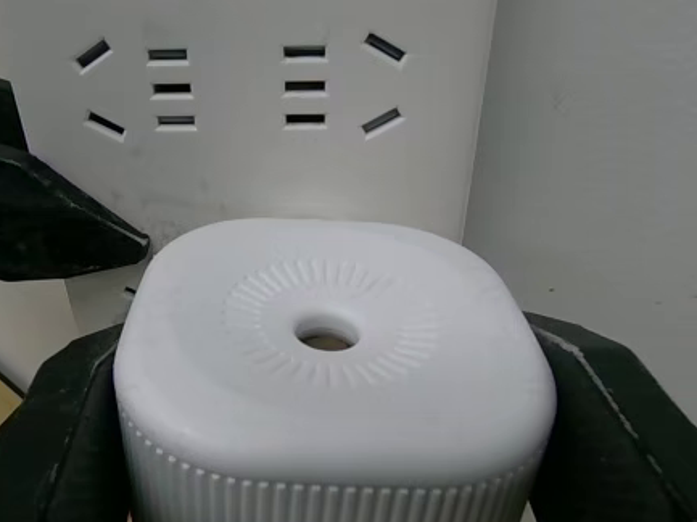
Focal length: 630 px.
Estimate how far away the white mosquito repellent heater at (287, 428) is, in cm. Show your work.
Physical size ~ 4.9 cm
Edge pixels: (121, 428), (551, 428)
Size in pixels = 551 - 121 = 430 px
Depth = focal length * physical size / size in pixels = 630 * 4.9 / 430 = 7.2 cm
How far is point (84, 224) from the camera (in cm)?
12.3
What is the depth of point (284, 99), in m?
0.111
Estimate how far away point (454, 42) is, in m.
0.104
